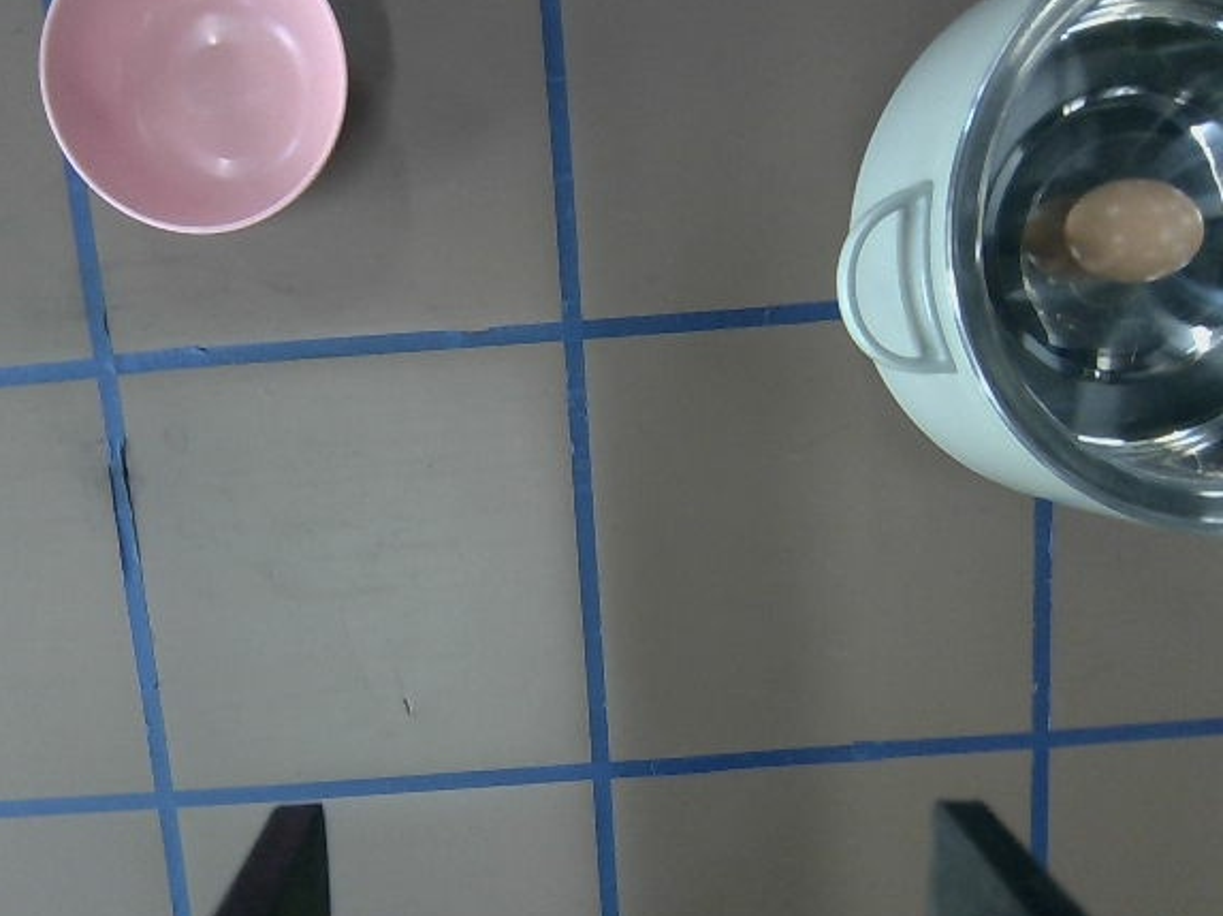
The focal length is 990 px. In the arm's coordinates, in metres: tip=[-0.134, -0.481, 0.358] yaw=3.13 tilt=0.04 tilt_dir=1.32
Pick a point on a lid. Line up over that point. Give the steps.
Lid: pixel (1087, 242)
Spot straight below the gripper: (577, 479)
Offset right in the picture ≈ 0.222 m
Offset up in the picture ≈ 0.114 m
Picture right, in the arm's axes = (cos(yaw), sin(yaw)) = (cos(3.13), sin(3.13)) = (-1.000, 0.012)
Picture up, in the arm's axes = (-sin(yaw), cos(yaw)) = (-0.012, -1.000)
Move = offset right * picture right + offset up * picture up = 0.222 * (-1.000, 0.012) + 0.114 * (-0.012, -1.000) = (-0.223, -0.111) m
Goal = tip + move = (-0.134, -0.481) + (-0.223, -0.111) = (-0.357, -0.592) m
Length of the move = sqrt((-0.223)^2 + (-0.111)^2) = 0.249 m
Already lined up (within 0.02 m)? 0.249 >= 0.02, so no
